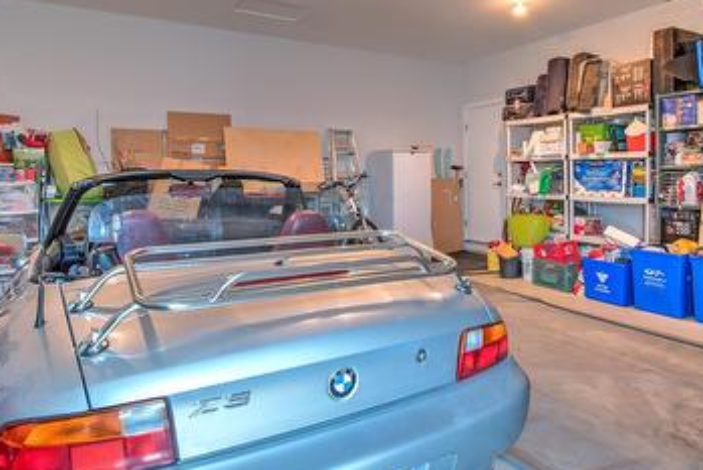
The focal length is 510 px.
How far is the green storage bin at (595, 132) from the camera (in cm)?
535.5
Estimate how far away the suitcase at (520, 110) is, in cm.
624.2
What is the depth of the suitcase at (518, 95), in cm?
628.1
